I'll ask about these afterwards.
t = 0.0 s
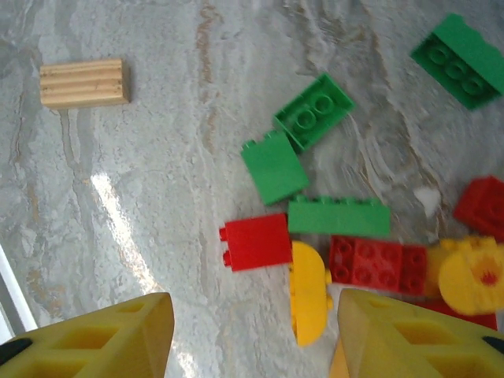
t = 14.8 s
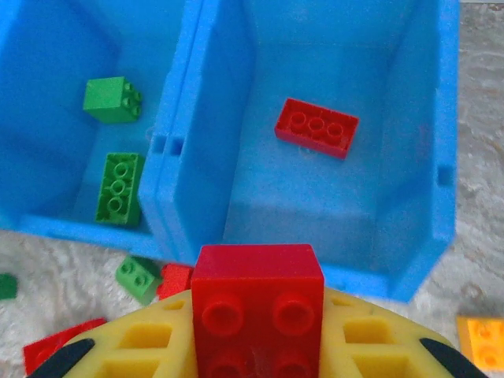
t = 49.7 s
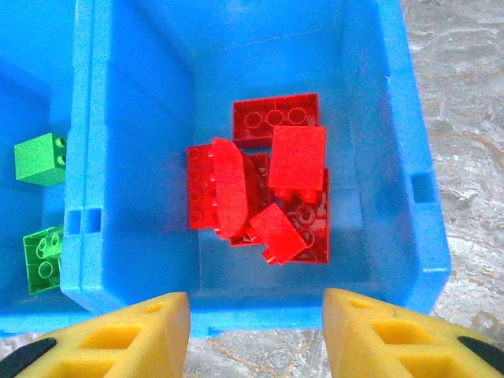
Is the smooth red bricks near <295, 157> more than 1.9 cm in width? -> Yes.
